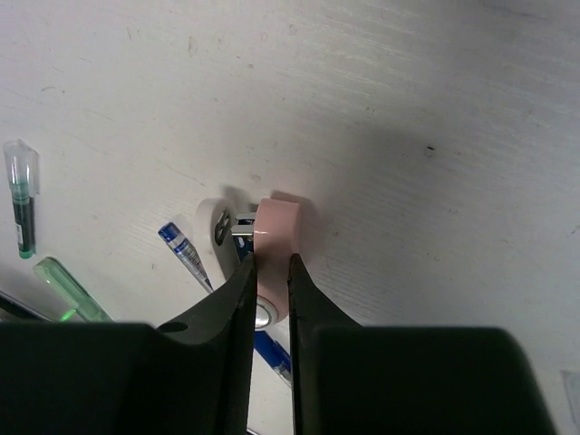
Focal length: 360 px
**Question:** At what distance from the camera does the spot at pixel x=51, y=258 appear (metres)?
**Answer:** Close to 0.296 metres.

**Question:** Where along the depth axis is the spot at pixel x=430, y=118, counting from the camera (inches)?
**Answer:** Its depth is about 4.2 inches.

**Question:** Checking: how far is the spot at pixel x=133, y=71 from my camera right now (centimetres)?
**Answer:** Maybe 14.2 centimetres.

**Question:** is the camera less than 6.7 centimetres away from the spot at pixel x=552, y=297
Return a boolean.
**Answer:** False

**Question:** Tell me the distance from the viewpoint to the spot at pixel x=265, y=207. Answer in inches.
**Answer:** The camera is 5.5 inches from the spot at pixel x=265, y=207.

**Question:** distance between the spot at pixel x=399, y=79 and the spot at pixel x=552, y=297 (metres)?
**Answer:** Best guess: 0.097 metres.

